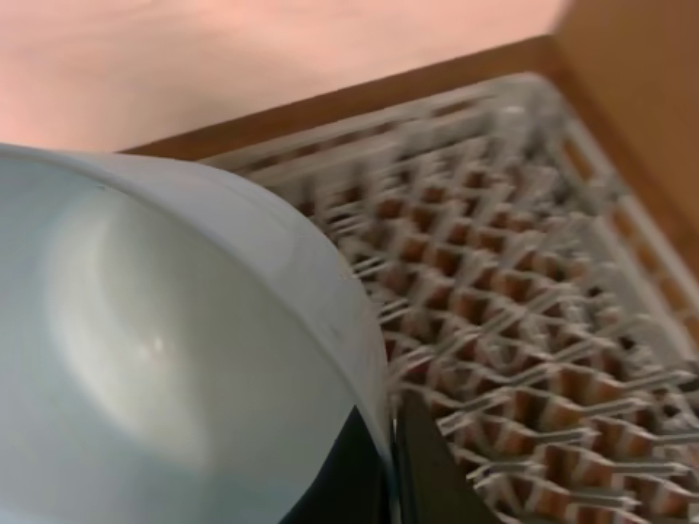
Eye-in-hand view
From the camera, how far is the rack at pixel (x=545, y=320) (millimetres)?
461 mm.

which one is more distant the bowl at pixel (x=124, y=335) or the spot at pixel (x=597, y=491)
The spot at pixel (x=597, y=491).

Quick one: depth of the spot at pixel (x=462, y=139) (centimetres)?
52.0 cm.

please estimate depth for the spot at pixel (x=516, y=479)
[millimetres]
402 mm.

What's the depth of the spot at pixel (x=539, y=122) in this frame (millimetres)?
497 mm.

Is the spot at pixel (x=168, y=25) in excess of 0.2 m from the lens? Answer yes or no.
Yes.

